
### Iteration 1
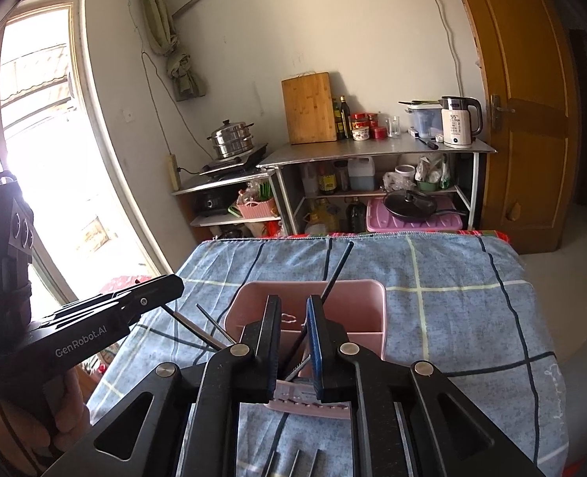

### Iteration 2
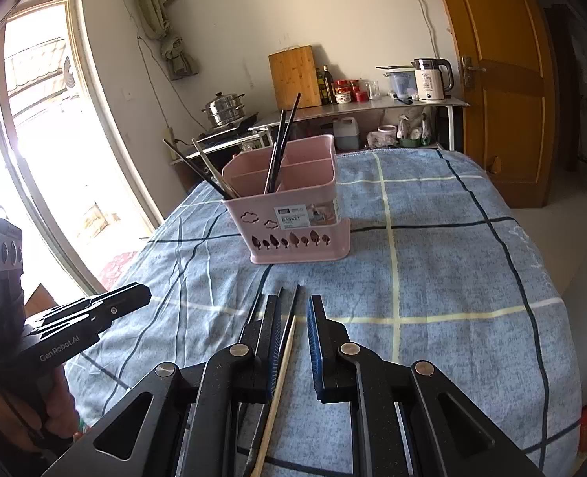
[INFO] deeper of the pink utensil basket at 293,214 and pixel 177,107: Pixel 177,107
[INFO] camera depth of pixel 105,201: 115.3 inches
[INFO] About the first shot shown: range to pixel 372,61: 43.0 inches
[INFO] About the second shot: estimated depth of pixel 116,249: 90.7 inches
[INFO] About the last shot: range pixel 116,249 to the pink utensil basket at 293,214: 114.7 inches
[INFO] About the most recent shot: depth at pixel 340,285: 11.1 inches
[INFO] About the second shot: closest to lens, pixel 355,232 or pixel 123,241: Pixel 355,232
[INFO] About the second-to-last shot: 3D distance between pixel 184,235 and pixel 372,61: 65.5 inches
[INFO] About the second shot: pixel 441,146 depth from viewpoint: 48.7 inches
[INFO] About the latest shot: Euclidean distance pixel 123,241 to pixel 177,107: 71.3 inches
